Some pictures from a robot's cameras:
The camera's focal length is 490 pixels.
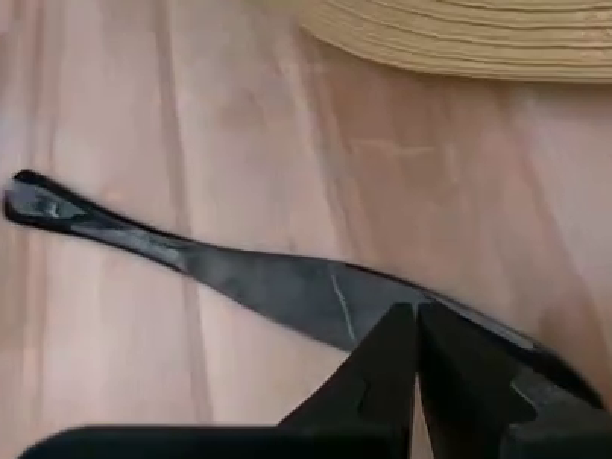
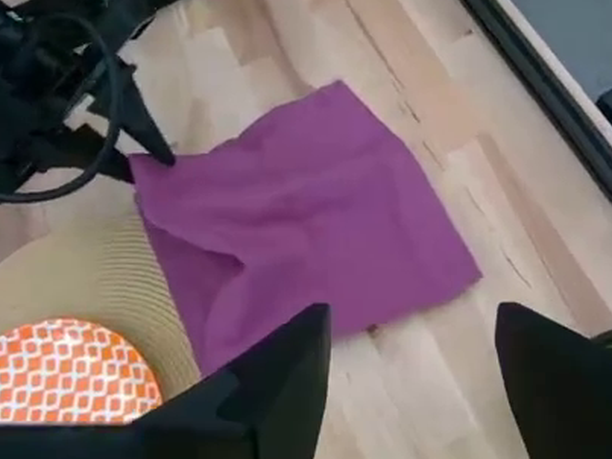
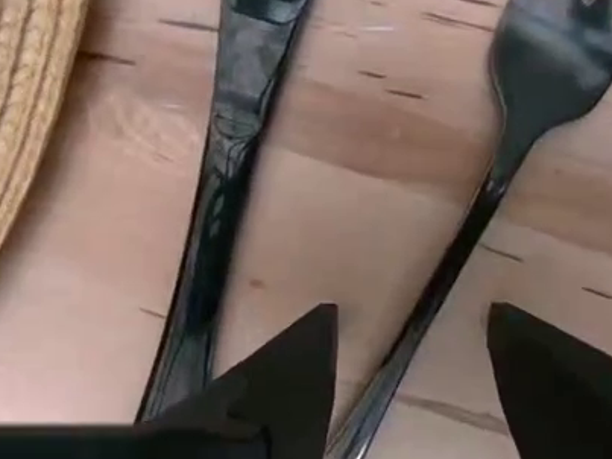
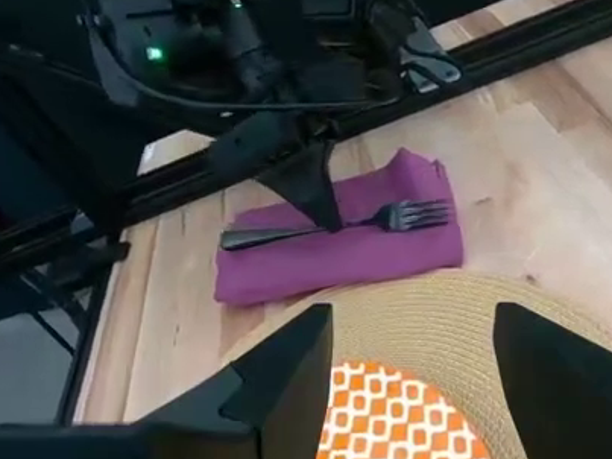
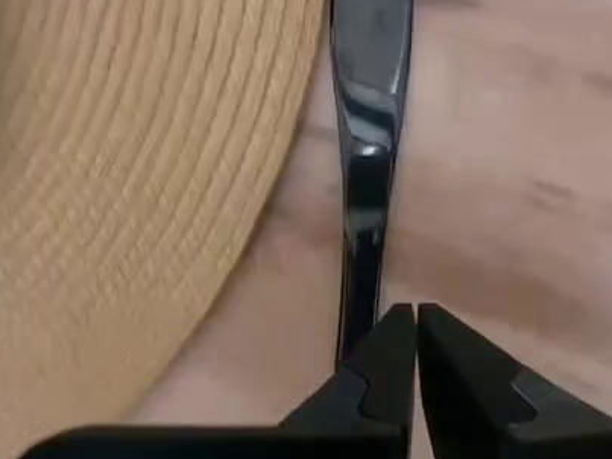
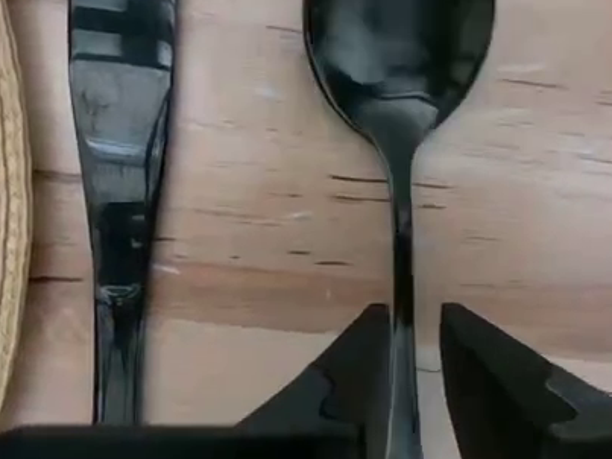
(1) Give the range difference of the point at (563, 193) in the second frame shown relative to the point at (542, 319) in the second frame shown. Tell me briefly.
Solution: Roughly 30.7 cm farther from the camera.
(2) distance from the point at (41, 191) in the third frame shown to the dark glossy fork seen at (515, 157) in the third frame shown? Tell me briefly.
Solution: Around 10.6 cm, point to point.
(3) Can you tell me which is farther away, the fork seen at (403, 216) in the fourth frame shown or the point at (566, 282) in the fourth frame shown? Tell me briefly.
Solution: Farther: the fork seen at (403, 216) in the fourth frame shown
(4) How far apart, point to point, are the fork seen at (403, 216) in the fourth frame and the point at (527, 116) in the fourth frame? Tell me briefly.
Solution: About 18.5 cm, straight-line.
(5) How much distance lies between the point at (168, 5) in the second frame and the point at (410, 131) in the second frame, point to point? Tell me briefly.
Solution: The distance is about 32.0 cm.
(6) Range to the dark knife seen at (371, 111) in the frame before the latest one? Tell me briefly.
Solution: I'd say 12.9 cm.
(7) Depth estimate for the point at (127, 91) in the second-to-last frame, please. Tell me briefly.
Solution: 13.7 cm, roughly.
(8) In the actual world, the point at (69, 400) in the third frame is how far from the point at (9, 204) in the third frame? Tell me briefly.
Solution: Around 5.1 cm.
